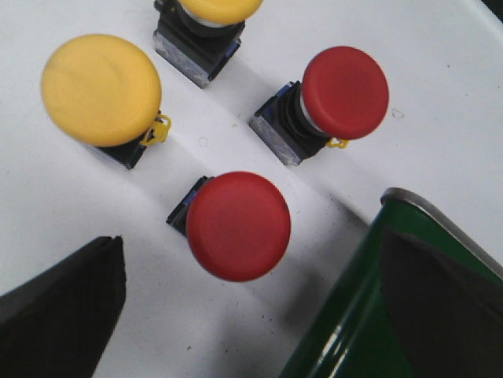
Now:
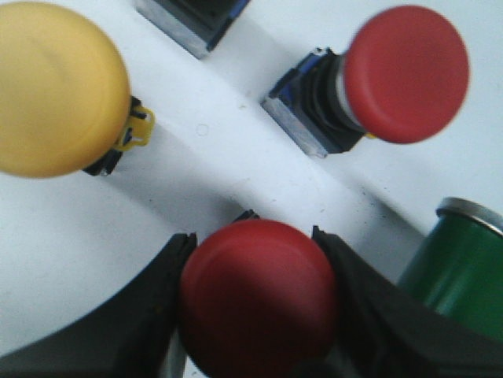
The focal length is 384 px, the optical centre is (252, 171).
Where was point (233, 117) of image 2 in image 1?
[227, 133]
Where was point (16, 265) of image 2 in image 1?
[51, 242]
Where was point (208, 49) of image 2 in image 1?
[209, 79]
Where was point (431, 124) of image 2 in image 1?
[365, 126]
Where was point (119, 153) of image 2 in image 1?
[143, 148]
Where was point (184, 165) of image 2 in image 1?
[187, 169]
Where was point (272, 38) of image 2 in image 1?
[258, 76]
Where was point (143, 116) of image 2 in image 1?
[162, 121]
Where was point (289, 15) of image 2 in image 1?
[271, 59]
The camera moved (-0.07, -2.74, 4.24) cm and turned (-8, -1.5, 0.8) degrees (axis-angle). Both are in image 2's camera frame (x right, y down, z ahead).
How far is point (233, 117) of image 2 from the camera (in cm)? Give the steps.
Same point in image 1: (227, 133)
Lens distortion: small
With the camera's turn undone = (227, 133) rotated by (8, 1.5, -0.8) degrees = (236, 78)
Disparity in y = 78 - 117 = -39 px
Pixels from centre = 78 - 171 = -93 px
Depth = (focal length * move down - pixels from centre * move ahead) / disparity = (384 * (-2.74) - (-93) * 4.24) / (-39) = (-1052.16 - (-394.32)) / (-39) = -657.84 / (-39) = 16.9 cm
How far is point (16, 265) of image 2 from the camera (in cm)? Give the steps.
Same point in image 1: (51, 242)
Lens distortion: small
With the camera's turn undone = (51, 242) rotated by (8, 1.5, -0.8) degrees = (67, 190)
Disparity in y = 190 - 265 = -75 px
Pixels from centre = 190 - 171 = 19 px
Depth = (focal length * move down - pixels from centre * move ahead) / disparity = (384 * (-2.74) - 19 * 4.24) / (-75) = (-1052.16 - 80.56) / (-75) = -1132.72 / (-75) = 15.1 cm
